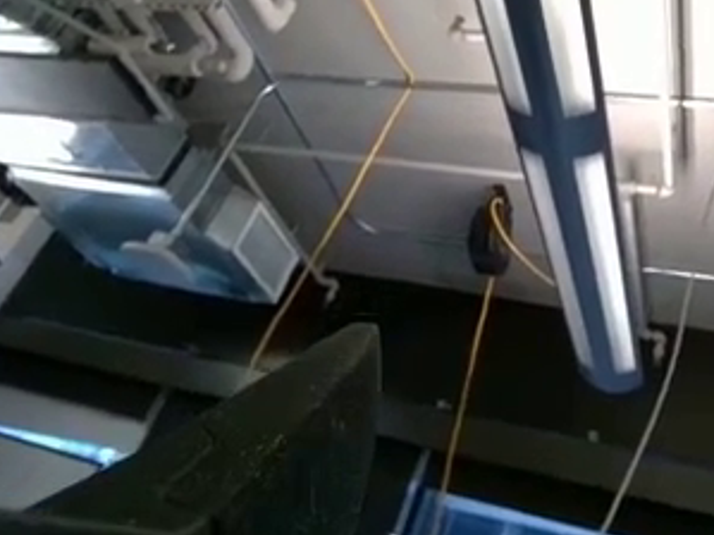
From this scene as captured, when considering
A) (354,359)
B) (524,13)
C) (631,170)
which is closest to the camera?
(354,359)

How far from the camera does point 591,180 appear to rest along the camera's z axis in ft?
5.409

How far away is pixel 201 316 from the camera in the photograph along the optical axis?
4211 mm

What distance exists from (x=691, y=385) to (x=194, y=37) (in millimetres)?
2535

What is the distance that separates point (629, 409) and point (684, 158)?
134.9 cm

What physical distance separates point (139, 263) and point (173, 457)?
410.4 centimetres

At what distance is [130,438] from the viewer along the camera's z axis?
404.6 cm

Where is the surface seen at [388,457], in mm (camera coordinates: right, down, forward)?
(156, 872, 3650)

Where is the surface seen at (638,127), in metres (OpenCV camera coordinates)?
(0.947, -0.470, 2.474)

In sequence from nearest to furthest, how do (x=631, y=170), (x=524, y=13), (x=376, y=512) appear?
(x=524, y=13) → (x=631, y=170) → (x=376, y=512)

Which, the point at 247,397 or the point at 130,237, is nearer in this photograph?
the point at 247,397

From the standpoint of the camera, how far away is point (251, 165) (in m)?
3.665

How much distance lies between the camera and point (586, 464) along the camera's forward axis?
10.976 feet

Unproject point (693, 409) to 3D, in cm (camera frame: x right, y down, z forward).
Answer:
(150.4, 64.3, 330.9)

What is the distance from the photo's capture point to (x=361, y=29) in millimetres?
2631

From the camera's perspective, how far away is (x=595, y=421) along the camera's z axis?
11.191ft

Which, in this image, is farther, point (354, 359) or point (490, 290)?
point (490, 290)

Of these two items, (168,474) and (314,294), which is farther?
(314,294)

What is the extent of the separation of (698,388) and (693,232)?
890mm

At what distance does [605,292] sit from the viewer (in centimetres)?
201.2

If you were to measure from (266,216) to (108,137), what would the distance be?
0.896 m

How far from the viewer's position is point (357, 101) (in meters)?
2.966
